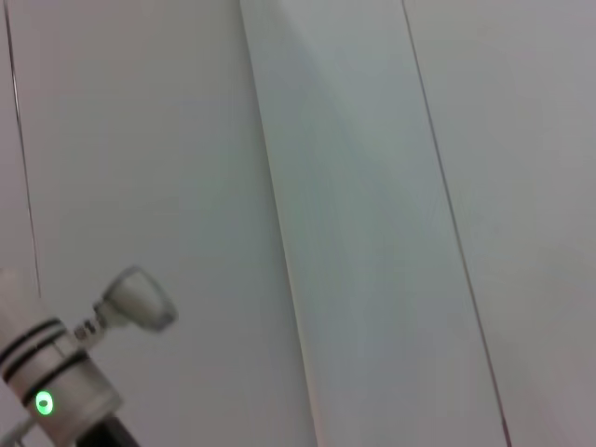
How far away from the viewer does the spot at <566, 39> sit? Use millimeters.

about 502 mm

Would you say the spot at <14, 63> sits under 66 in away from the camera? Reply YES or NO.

YES

